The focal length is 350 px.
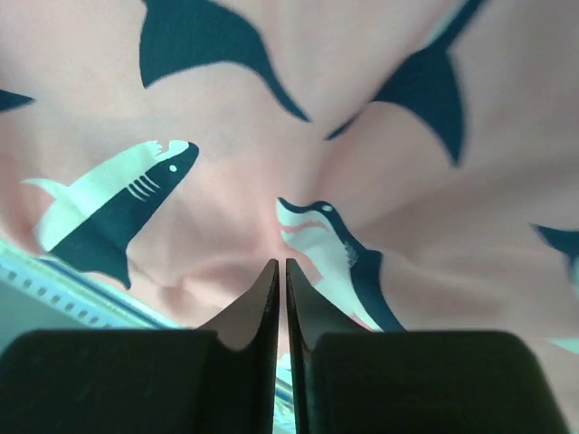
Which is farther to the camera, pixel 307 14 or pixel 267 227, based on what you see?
pixel 267 227

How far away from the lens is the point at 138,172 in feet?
0.432

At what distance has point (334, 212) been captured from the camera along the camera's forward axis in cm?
13.4

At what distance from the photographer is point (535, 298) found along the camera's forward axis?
0.422 ft

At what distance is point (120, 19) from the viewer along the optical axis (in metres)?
0.094

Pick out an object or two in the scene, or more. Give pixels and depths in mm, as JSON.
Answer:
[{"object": "pink cloth", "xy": [380, 108], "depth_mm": 101}]

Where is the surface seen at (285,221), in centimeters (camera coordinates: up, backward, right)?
(-0.3, -14.2, 0.0)

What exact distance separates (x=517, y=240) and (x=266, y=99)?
0.308 feet

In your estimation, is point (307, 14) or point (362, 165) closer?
point (307, 14)

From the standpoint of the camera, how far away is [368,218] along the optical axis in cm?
13.1

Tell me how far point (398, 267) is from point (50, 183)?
13.9cm

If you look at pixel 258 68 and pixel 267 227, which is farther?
pixel 267 227

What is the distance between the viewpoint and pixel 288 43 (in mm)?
93

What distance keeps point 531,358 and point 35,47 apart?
0.133m

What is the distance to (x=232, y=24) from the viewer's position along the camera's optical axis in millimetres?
91

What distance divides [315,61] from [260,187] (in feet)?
0.172

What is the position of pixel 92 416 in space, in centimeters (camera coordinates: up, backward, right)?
(-1.7, -2.9, -1.6)

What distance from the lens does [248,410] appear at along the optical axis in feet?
0.183
